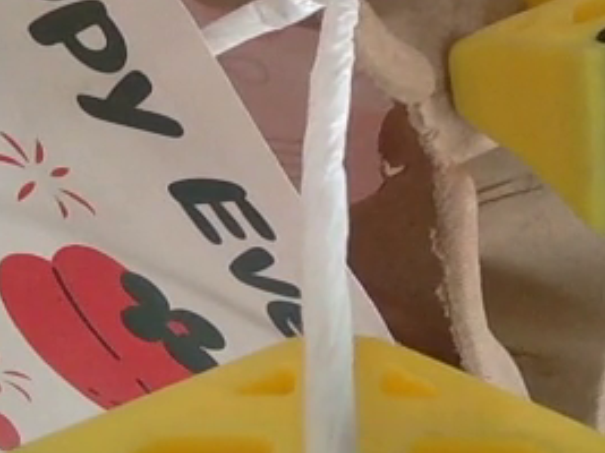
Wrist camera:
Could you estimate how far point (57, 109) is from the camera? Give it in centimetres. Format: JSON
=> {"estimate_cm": 14.9}
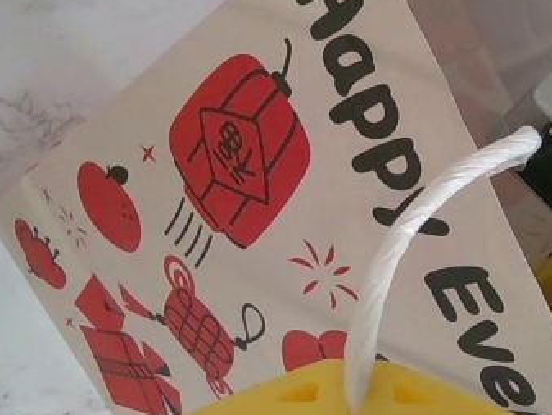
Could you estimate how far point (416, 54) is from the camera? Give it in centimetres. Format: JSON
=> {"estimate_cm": 13.8}
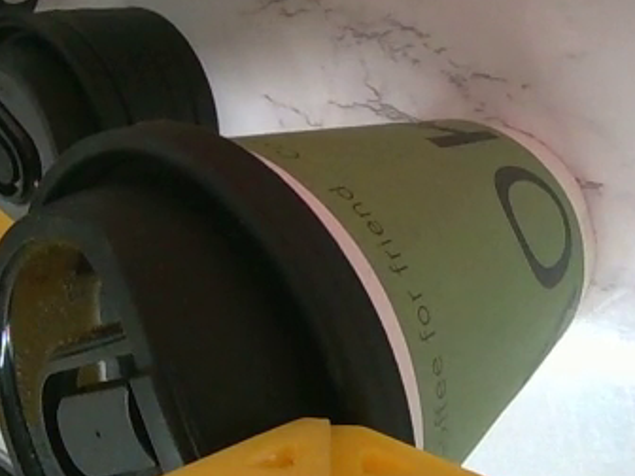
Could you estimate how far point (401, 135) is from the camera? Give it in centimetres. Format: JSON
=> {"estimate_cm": 14.4}
